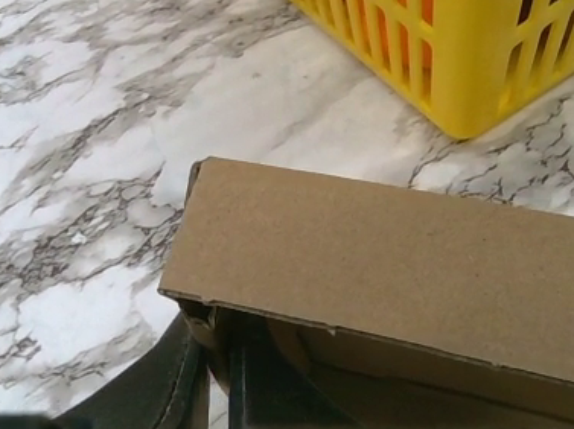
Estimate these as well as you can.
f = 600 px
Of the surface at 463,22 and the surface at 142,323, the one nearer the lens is the surface at 463,22.
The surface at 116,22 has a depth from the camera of 15.0 in.
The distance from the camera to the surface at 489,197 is 10.5 in.
